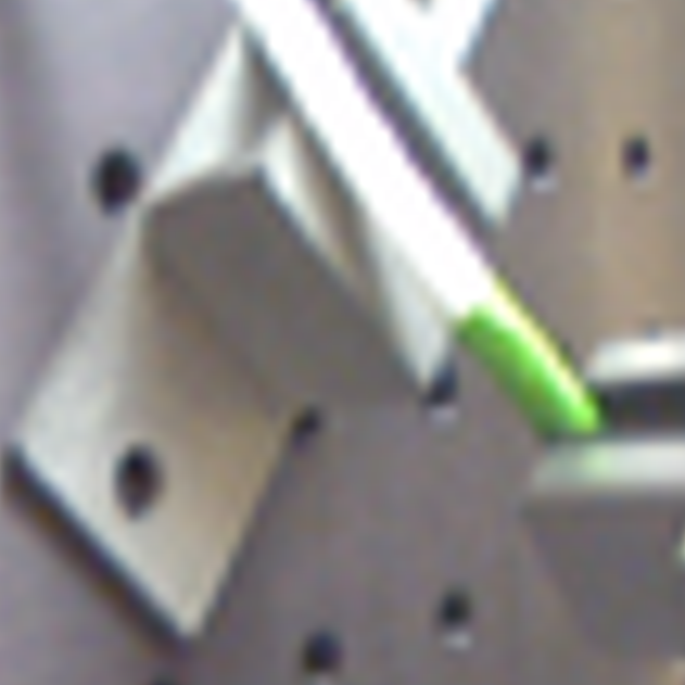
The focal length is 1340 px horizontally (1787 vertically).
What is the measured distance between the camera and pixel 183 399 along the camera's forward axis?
0.163 metres

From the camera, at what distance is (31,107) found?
0.512ft

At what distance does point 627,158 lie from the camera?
230mm

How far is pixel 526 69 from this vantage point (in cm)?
20.8

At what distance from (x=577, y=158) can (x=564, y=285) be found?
0.053ft

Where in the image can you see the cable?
(310, 19)

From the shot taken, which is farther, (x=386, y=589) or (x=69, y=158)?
(x=386, y=589)

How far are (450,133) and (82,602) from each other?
0.061 m

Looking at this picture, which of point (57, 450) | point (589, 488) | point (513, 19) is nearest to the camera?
point (589, 488)

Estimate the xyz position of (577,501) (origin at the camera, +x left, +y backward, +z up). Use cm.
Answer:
(-2.3, -13.1, -1.2)

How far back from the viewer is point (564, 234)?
0.212 m

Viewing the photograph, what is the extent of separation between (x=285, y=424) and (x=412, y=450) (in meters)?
0.024

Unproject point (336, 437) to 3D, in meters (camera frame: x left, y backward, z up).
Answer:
(0.001, -0.182, -0.010)

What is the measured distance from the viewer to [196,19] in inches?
6.74

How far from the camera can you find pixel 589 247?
216 millimetres

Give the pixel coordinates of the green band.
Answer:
(526, 361)

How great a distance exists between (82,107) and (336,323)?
0.037 meters

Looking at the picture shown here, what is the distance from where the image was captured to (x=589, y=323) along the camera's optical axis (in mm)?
215

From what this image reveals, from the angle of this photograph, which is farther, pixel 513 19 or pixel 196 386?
pixel 513 19
